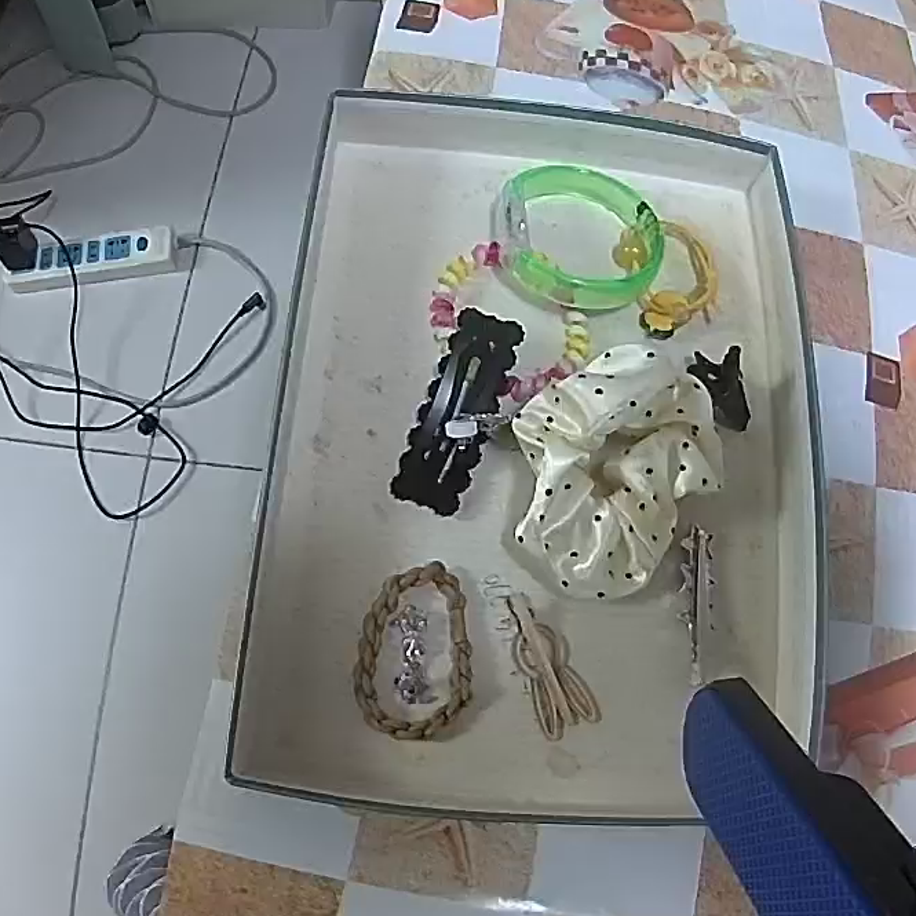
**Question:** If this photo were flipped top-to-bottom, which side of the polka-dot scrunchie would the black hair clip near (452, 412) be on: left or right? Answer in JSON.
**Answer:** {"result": "left"}

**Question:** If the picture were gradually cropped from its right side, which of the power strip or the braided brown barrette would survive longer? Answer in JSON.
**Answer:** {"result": "the power strip"}

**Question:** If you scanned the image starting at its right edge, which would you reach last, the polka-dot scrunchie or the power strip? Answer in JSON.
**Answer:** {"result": "the power strip"}

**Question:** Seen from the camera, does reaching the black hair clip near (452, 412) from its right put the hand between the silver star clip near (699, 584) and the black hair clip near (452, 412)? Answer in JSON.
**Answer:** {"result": "yes"}

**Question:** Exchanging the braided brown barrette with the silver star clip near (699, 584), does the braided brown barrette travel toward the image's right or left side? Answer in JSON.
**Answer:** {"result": "right"}

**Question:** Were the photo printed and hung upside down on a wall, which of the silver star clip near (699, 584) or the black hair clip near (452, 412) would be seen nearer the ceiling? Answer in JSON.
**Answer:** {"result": "the silver star clip"}

